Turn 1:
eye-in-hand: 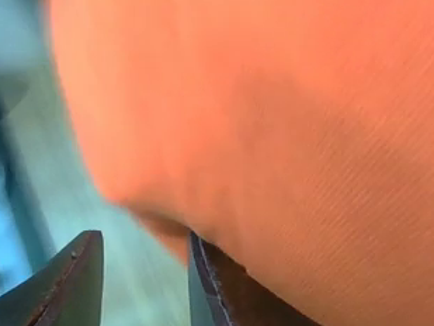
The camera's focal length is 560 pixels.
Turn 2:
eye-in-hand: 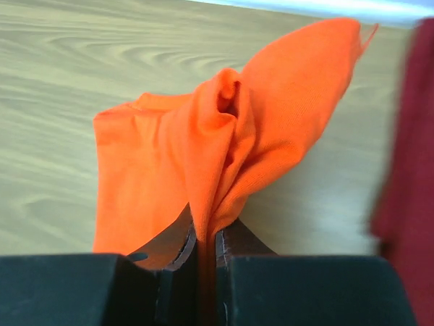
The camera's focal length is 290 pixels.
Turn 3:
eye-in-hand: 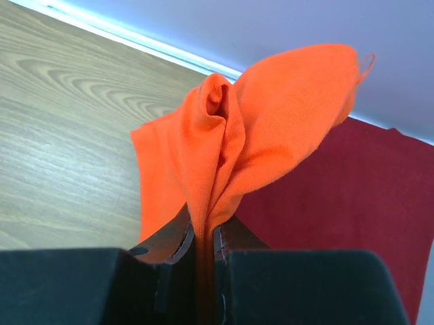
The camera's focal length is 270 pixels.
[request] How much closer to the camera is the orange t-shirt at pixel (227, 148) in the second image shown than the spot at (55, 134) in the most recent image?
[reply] 18.6 cm
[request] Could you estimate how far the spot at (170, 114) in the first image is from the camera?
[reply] about 14.4 cm
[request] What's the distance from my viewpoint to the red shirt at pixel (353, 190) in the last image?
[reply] about 30.0 cm
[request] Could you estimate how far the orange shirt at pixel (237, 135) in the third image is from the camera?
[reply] about 11.0 cm
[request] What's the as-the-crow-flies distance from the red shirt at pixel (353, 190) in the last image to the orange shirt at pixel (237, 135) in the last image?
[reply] about 24.2 cm
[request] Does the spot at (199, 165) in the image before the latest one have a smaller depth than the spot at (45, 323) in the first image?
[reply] no
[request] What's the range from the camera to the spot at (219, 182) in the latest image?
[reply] about 10.5 cm
